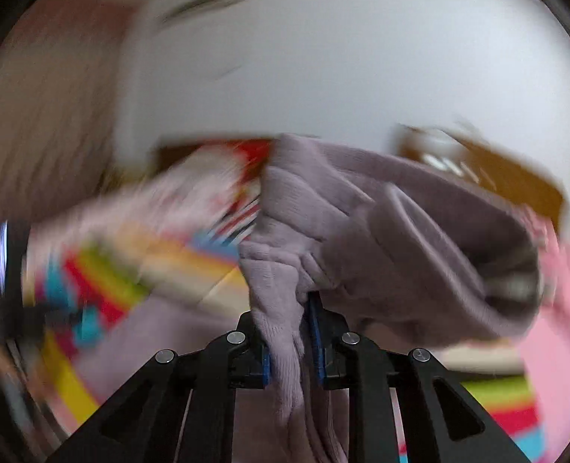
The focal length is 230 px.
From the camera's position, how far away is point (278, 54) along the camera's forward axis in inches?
51.56

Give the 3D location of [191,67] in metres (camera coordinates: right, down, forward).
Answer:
(-0.792, -1.390, 1.486)

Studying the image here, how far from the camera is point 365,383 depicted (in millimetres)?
56

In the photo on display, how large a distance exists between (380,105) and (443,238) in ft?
5.061

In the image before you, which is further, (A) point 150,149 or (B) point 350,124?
(A) point 150,149

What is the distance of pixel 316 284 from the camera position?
0.111 m

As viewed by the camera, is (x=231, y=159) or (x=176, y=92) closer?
(x=231, y=159)

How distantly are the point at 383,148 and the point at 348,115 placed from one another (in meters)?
0.317

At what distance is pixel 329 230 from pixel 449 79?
1.774 metres

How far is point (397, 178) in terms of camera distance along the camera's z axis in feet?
0.385

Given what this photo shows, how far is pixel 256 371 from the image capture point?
0.069 meters

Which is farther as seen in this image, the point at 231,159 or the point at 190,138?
the point at 190,138

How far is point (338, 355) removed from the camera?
75mm

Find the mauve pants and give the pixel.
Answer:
[361,228]

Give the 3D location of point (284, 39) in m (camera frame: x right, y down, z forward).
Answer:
(-0.013, -1.390, 1.253)

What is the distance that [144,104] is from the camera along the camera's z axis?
1725 millimetres

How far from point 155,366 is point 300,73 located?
1715 millimetres

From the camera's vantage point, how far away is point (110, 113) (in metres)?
1.523
